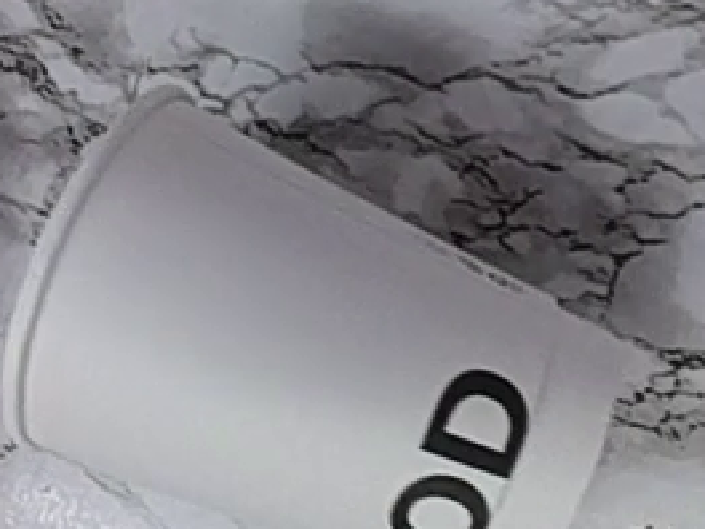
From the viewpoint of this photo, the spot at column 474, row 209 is 9 inches away.
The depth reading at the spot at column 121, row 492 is 10 inches.
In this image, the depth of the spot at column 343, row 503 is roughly 7 inches.
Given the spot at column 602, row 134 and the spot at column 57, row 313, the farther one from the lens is the spot at column 602, row 134.
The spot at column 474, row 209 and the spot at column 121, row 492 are 5 inches apart.
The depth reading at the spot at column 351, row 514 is 7 inches.
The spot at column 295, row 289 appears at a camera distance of 7 inches.
